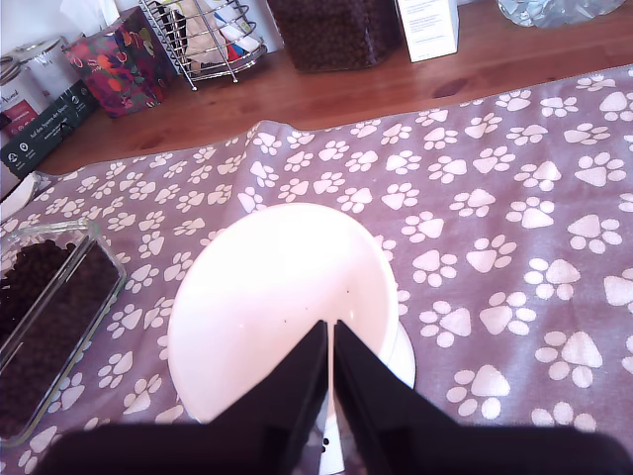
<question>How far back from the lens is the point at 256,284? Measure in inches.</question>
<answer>11.0 inches.</answer>
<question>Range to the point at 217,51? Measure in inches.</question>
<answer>25.9 inches.</answer>
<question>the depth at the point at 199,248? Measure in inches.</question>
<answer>16.4 inches.</answer>
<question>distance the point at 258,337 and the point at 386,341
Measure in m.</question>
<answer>0.093 metres.</answer>
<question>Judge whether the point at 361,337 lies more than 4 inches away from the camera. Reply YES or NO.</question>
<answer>YES.</answer>
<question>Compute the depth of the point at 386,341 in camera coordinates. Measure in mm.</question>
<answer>209 millimetres.</answer>
